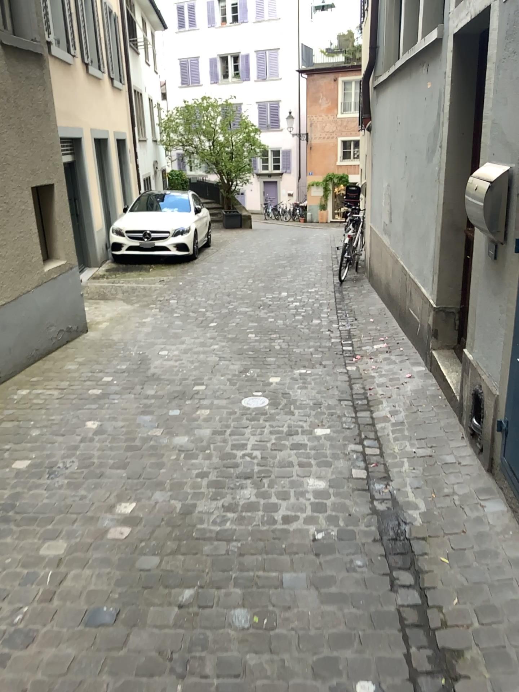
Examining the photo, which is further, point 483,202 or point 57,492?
point 57,492

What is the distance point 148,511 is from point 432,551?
1294 mm

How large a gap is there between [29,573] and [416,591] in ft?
4.99

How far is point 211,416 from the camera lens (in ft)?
12.4

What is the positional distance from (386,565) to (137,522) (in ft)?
3.70

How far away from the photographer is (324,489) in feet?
9.53

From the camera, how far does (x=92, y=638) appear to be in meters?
1.99

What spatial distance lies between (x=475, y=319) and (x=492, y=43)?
1.34 metres

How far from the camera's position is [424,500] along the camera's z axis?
273 centimetres

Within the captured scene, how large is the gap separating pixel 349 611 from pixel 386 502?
76 cm

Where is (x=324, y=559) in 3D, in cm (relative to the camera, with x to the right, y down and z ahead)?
(27, 91, 237)

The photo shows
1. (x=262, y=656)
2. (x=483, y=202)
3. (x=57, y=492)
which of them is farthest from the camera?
(x=57, y=492)

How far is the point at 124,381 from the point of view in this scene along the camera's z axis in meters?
4.45

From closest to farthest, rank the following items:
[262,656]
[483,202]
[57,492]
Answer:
1. [262,656]
2. [483,202]
3. [57,492]

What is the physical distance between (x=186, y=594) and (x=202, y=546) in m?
0.30

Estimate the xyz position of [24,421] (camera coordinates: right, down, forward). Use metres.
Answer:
(-1.52, 0.54, 3.75)

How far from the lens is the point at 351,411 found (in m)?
3.83

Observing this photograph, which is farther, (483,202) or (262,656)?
(483,202)

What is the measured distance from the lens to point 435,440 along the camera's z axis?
10.8 feet

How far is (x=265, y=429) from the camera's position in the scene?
358cm

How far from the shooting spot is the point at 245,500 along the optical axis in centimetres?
283

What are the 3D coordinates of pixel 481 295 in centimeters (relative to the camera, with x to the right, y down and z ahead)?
(118, -23, 305)
